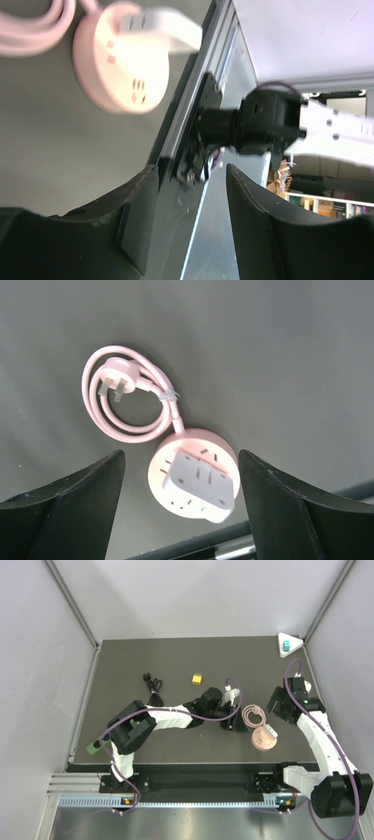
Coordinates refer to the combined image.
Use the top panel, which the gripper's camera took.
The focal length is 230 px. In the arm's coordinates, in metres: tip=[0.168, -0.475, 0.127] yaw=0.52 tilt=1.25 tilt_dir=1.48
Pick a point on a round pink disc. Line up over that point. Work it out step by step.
Round pink disc: at (121, 58)
Spot straight below the gripper: (84, 163)
Gap right in the picture ~ 0.013 m
Gap up in the picture ~ 0.095 m
Picture right, in the arm's axes = (cos(yaw), sin(yaw)) = (cos(0.52), sin(0.52)) = (0.868, 0.497)
Picture up, in the arm's axes = (-sin(yaw), cos(yaw)) = (-0.497, 0.868)
Move = gap right * picture right + gap up * picture up = 0.013 * (0.868, 0.497) + 0.095 * (-0.497, 0.868) = (-0.036, 0.089) m
New position = tip + move = (0.168, -0.475) + (-0.036, 0.089) = (0.132, -0.386) m
Distance to move = sqrt((-0.036)**2 + 0.089**2) = 0.096 m
Lined up before the move (within 0.02 m)? 0.096 >= 0.02, so no
